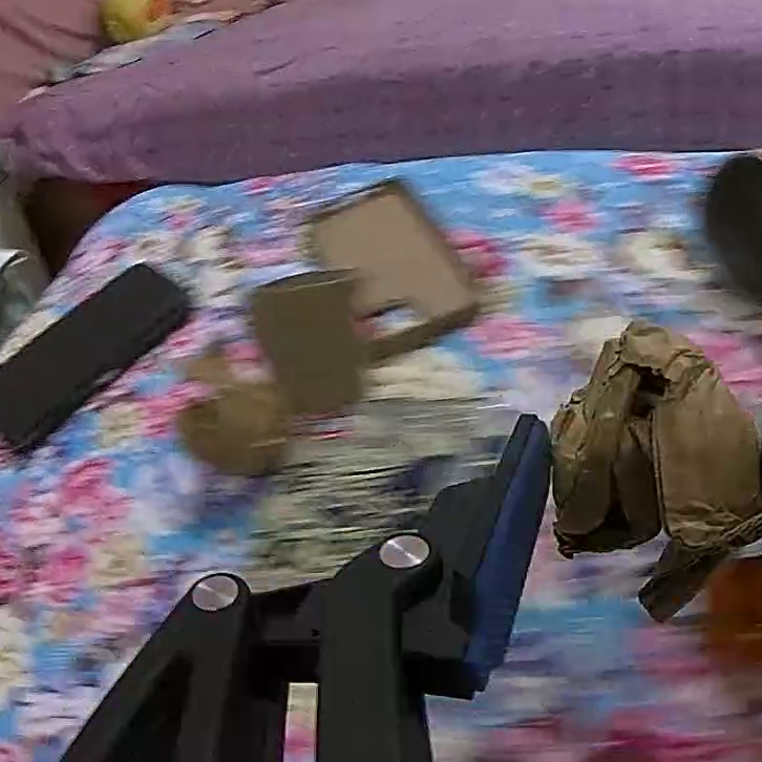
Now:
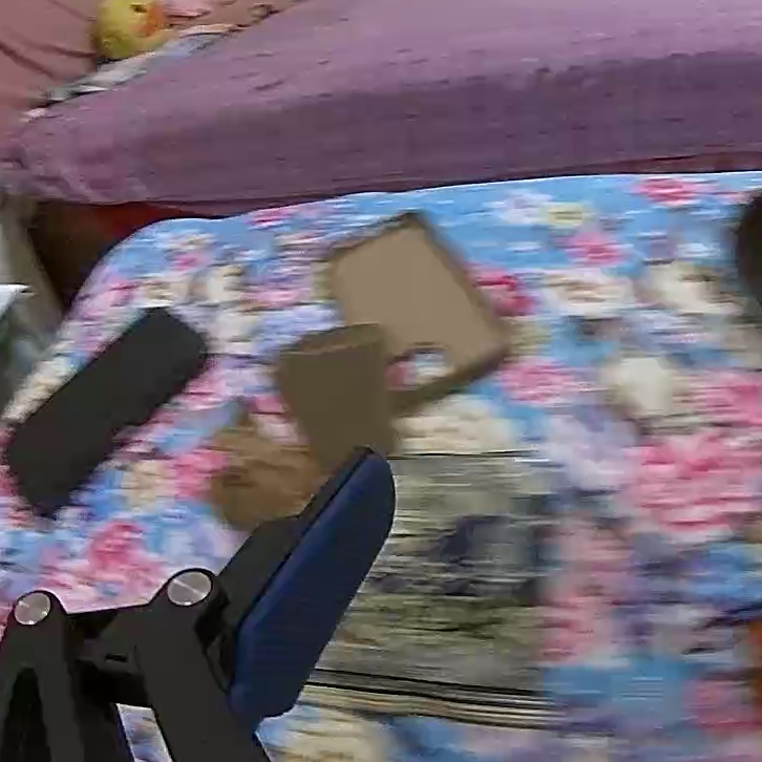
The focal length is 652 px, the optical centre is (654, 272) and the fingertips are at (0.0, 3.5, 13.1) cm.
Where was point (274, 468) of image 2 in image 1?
[243, 405]
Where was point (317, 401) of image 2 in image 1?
[288, 344]
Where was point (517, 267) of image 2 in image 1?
[495, 232]
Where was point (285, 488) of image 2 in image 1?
[252, 424]
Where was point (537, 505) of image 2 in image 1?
[492, 445]
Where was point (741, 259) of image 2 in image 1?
[710, 227]
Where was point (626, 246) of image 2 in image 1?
[602, 214]
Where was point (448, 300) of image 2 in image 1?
[424, 260]
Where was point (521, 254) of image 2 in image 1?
[499, 220]
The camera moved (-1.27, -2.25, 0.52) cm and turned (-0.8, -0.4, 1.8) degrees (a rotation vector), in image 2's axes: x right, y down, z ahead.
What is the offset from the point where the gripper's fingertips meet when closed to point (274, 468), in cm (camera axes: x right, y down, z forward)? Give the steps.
Match in image 1: (243, 405)
Lens distortion: too large to triangulate
Estimated depth ≈ 20.1 cm
Right of the camera ≈ -13.9 cm
Down from the camera ≈ 7.2 cm
From the fingertips = (right, down, depth) − fingertips = (-13.9, 7.2, 20.1) − (0.0, 3.5, 13.1) = (-13.9, 3.7, 7.0) cm
If I closed now, would that point be between the fingertips? no
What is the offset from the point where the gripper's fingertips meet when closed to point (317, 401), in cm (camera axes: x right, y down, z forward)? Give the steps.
Match in image 1: (288, 344)
Lens distortion: too large to triangulate
Estimated depth ≈ 22.9 cm
Right of the camera ≈ -13.3 cm
Down from the camera ≈ 5.1 cm
From the fingertips = (right, down, depth) − fingertips = (-13.3, 5.1, 22.9) − (0.0, 3.5, 13.1) = (-13.3, 1.6, 9.8) cm
If I closed now, would that point be between the fingertips? no
